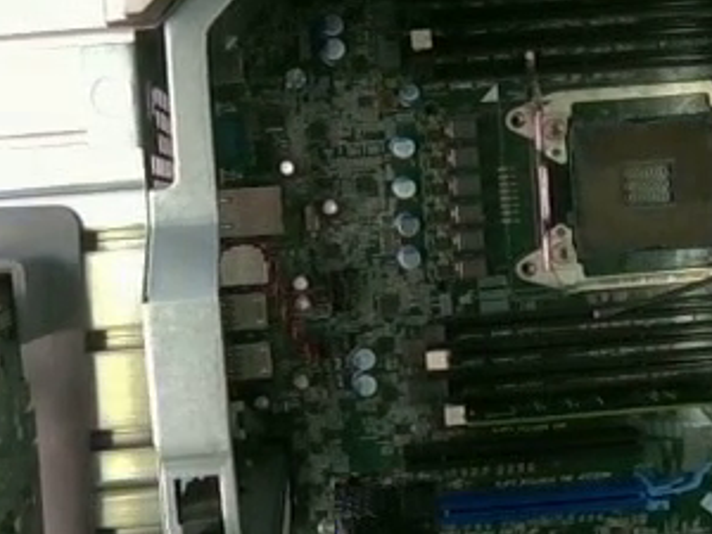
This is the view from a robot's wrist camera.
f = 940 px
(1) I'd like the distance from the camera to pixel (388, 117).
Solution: 14 inches
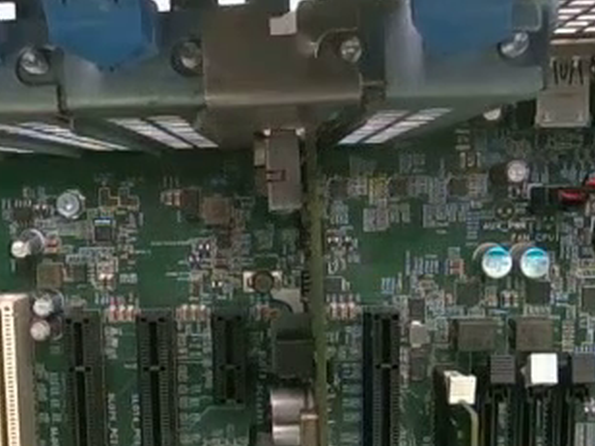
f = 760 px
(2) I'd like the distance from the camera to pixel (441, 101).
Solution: 4 inches
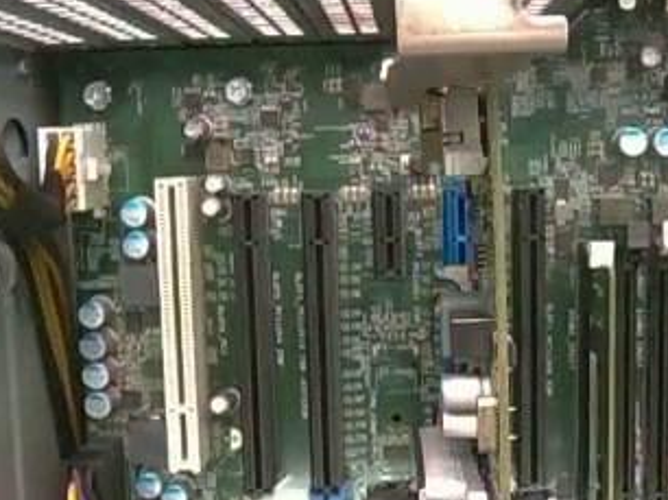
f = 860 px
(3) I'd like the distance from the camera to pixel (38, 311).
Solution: 10 inches
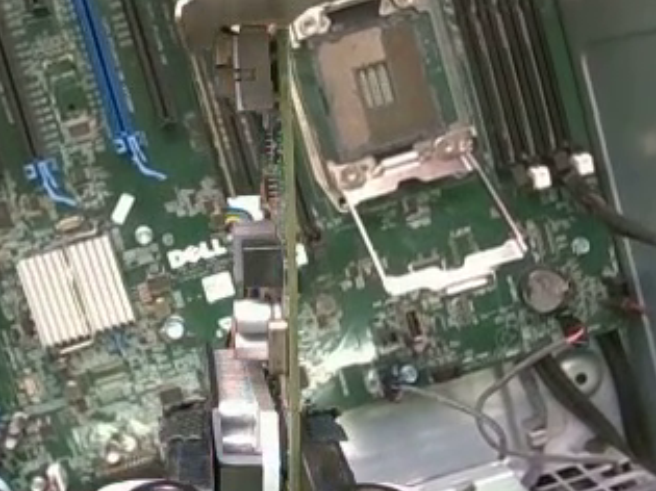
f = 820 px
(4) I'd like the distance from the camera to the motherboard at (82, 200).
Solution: 14 inches
